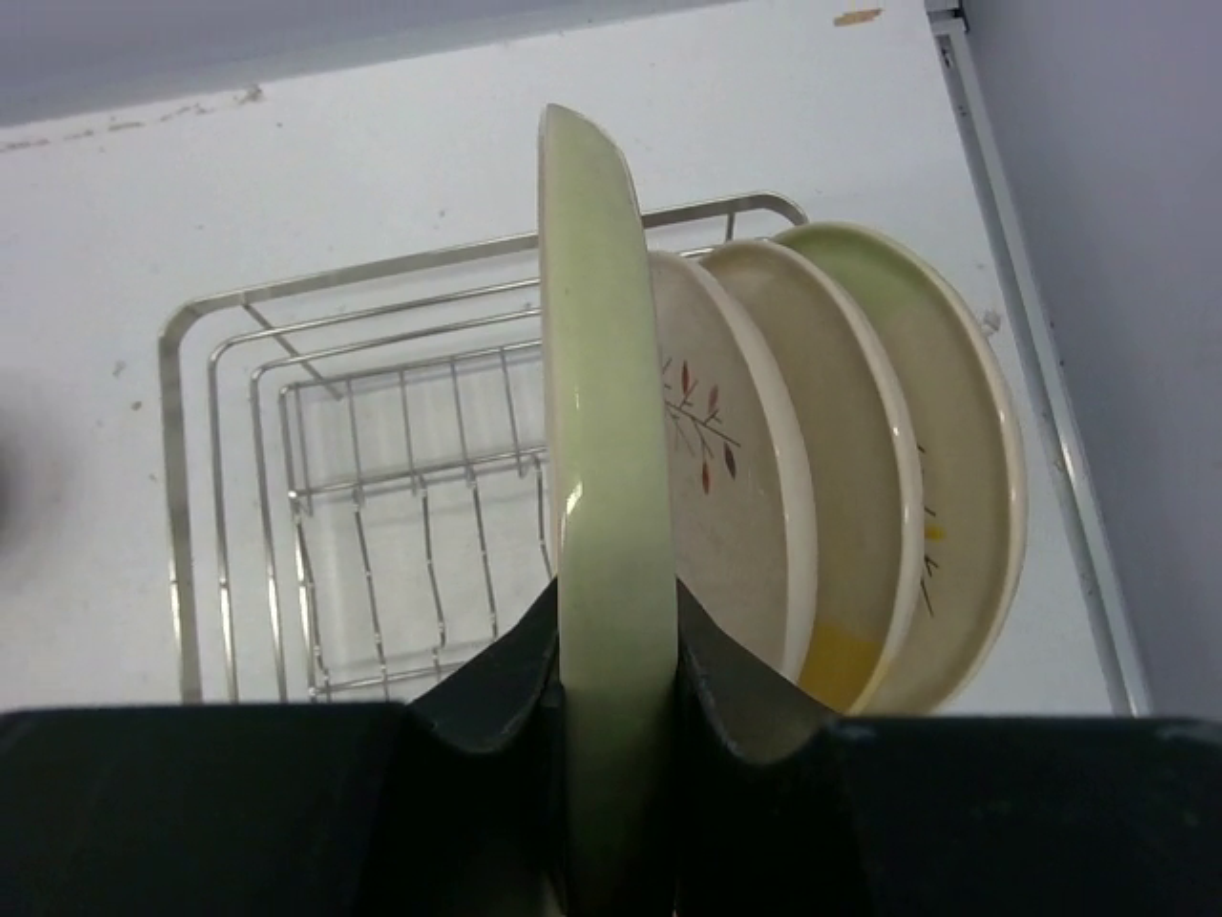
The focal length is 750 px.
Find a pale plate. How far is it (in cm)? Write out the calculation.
Position in the image: (957, 392)
Edges: (879, 233), (965, 683)
Apparent size = sqrt((965 - 879)^2 + (683 - 233)^2) = 458 px
Physical size: about 15.8 cm
Depth = focal length * physical size / apparent size = 750 * 15.8 / 458 = 25.9 cm
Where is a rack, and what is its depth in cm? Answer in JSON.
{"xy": [354, 409], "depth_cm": 44.7}
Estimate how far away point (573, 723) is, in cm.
9.2
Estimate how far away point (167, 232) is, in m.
0.472
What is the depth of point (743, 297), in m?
0.297
